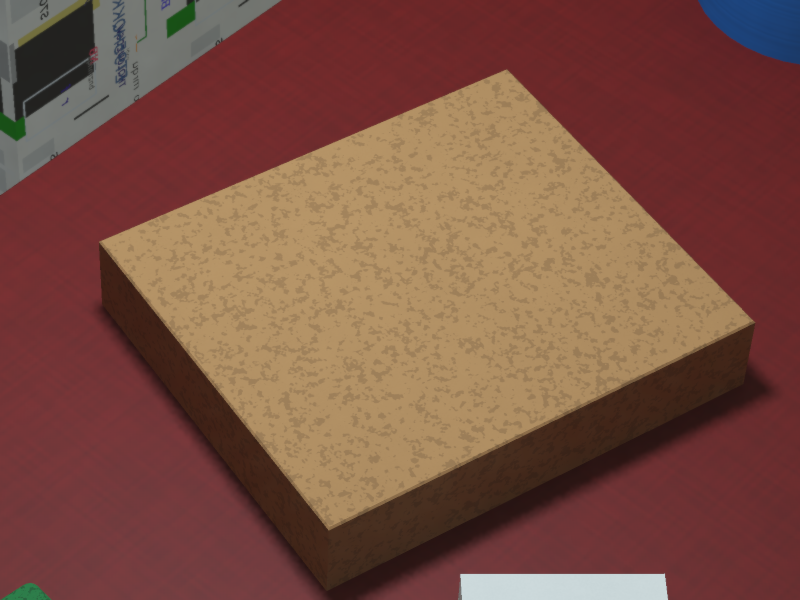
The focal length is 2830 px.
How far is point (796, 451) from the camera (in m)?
1.113
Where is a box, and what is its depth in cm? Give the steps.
Pixel: (421, 323)
Edge pixels: (196, 424), (639, 204)
Span in the image = √((639 − 196)² + (424 − 204)²) = 495 px
Actual span ≈ 20.2 cm
Depth = focal length × actual span / span in the image = 2830 × 20.2 / 495 = 115.5 cm
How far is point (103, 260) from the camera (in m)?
1.128
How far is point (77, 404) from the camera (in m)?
1.114
